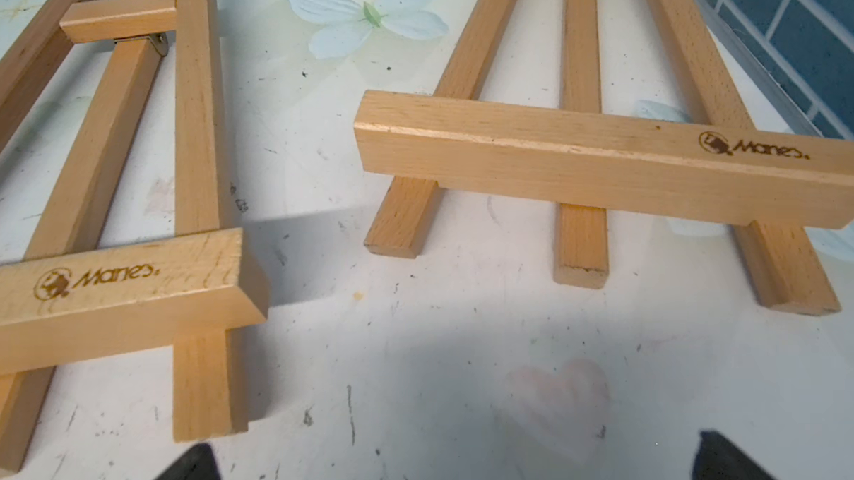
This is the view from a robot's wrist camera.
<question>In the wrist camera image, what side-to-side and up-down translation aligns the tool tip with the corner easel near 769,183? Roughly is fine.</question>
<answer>Right by 0.12 m, up by 0.01 m</answer>
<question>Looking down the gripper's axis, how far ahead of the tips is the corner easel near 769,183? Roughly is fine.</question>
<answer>0.09 m</answer>
